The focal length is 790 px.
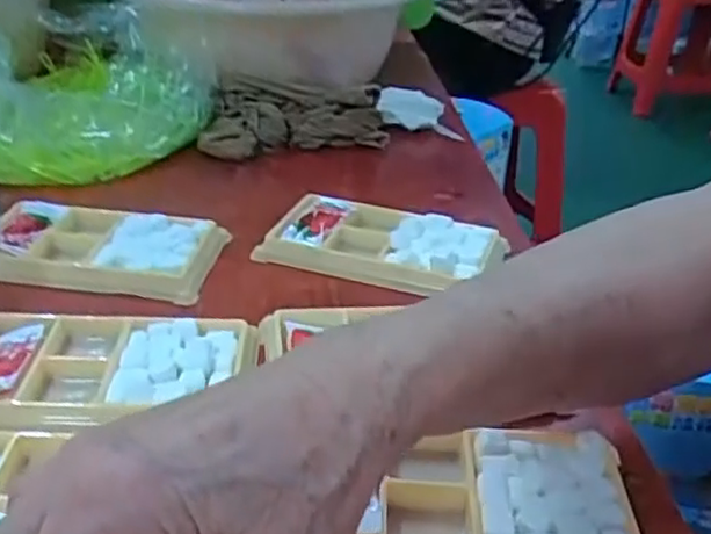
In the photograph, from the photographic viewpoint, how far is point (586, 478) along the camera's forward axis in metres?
0.306

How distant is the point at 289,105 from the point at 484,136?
0.548 m

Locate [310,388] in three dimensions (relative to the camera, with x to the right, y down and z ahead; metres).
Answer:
(-0.012, 0.032, 0.207)

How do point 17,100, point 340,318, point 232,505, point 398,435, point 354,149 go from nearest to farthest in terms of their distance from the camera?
point 232,505, point 398,435, point 340,318, point 17,100, point 354,149

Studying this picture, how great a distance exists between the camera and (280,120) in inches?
23.59

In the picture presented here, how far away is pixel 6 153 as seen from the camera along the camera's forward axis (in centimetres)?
52.7

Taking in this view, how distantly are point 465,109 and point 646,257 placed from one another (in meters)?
0.880

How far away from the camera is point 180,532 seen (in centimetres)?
17.6

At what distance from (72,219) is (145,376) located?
0.171 m

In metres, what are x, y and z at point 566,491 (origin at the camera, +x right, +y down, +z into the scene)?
(0.080, 0.085, 0.300)

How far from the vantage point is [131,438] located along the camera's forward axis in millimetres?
184

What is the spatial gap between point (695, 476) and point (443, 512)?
0.476m

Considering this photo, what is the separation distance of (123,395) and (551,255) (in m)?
0.188

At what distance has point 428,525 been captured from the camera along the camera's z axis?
0.984ft

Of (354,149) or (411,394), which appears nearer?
(411,394)

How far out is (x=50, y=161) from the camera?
52.5 centimetres

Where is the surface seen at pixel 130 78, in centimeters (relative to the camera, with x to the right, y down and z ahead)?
(-15.8, -13.2, 55.3)

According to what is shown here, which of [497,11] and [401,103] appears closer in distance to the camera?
[401,103]

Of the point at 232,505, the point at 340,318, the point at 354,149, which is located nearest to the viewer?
the point at 232,505

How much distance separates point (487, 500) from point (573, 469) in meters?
0.039

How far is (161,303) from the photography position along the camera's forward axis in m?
0.420

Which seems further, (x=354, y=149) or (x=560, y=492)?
(x=354, y=149)

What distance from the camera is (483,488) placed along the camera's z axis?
0.299 metres
